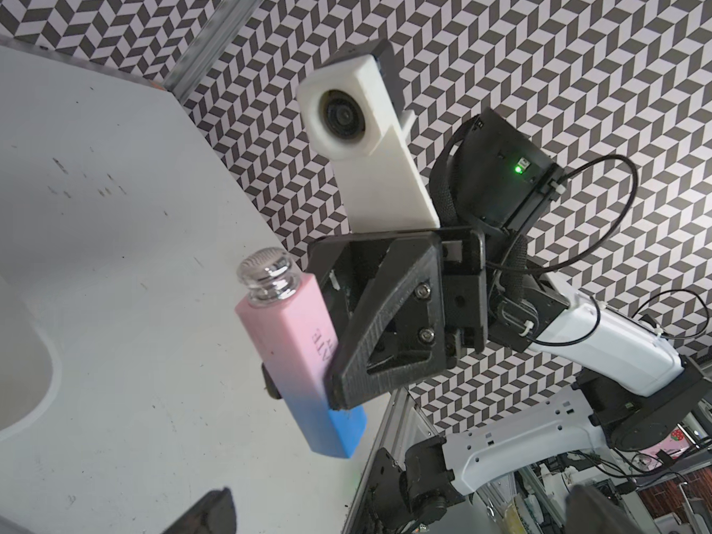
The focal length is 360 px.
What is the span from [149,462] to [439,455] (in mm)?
336

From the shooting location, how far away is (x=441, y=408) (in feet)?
2.639

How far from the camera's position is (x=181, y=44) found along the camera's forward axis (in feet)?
2.284

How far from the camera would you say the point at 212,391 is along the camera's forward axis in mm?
429

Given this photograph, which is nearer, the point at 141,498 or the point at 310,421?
the point at 310,421

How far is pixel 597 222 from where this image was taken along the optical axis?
0.615 metres

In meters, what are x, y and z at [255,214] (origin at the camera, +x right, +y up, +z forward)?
(-0.189, 0.091, 0.715)

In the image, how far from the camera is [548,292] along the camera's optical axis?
0.914 feet

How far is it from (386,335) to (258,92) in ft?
2.284

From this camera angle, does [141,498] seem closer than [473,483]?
Yes

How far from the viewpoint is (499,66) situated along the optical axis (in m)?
0.613

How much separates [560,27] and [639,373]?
52.2 centimetres

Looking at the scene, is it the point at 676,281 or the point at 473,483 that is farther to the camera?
the point at 676,281

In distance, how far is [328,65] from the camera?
158 mm

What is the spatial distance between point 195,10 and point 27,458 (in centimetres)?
66.6

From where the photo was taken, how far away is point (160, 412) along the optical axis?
37.3cm

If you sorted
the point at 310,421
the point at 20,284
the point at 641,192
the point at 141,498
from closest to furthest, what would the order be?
the point at 310,421 → the point at 141,498 → the point at 20,284 → the point at 641,192

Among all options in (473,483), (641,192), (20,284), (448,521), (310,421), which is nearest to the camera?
(310,421)

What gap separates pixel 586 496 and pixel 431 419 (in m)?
0.810

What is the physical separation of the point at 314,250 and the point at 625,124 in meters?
0.643

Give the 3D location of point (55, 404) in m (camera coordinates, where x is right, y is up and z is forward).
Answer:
(-0.253, -0.110, 0.312)

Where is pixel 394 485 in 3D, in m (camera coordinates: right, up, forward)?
(0.056, -0.299, 0.494)

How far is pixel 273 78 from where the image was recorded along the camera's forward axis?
72.1 cm
